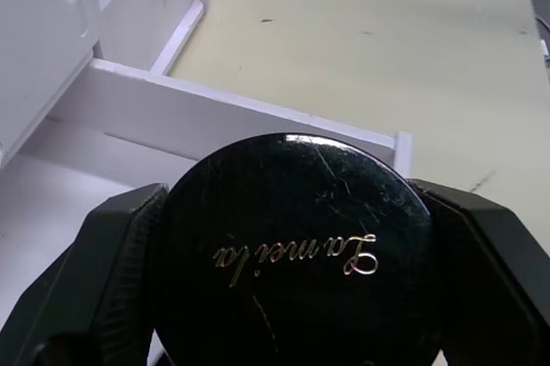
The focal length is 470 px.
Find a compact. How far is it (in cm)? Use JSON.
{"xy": [294, 285], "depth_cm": 7.1}
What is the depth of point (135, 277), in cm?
7.3
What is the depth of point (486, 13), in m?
0.293
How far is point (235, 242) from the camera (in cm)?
7.5
